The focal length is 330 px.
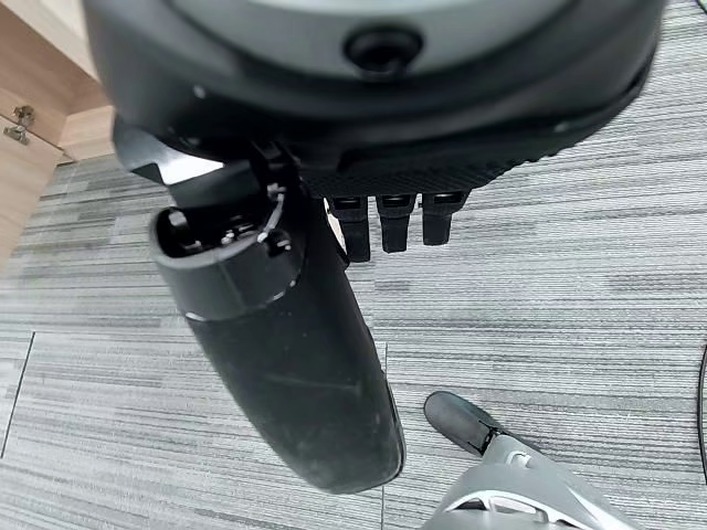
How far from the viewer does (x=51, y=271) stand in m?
1.097

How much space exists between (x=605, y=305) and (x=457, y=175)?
639 millimetres

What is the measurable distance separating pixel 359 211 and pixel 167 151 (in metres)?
0.068

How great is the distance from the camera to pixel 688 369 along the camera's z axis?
50.9 centimetres

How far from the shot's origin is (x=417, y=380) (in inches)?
24.52

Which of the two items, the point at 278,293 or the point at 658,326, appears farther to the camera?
the point at 658,326

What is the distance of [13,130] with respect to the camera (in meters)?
0.867

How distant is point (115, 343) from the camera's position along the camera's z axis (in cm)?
91.0

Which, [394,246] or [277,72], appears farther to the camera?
[394,246]

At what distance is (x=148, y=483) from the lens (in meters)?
0.766

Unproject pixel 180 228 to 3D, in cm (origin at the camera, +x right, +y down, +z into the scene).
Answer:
(-3.6, -1.0, 7.0)

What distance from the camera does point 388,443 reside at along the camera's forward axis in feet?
0.355

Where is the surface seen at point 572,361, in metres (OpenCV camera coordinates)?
(0.365, 0.142, 0.554)

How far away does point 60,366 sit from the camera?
0.970 metres

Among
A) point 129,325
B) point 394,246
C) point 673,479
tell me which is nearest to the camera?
point 394,246

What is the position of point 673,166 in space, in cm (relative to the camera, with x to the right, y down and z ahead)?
(55.8, -19.2, 57.6)

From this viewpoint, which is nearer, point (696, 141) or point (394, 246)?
point (394, 246)

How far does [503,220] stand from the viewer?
63.9 centimetres

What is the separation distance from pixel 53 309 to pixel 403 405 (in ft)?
3.692

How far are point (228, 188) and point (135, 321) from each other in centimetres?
102.1

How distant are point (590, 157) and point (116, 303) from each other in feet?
3.924

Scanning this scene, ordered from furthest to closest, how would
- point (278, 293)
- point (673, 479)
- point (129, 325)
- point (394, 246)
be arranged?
point (129, 325) → point (673, 479) → point (394, 246) → point (278, 293)

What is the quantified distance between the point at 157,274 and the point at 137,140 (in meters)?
0.985
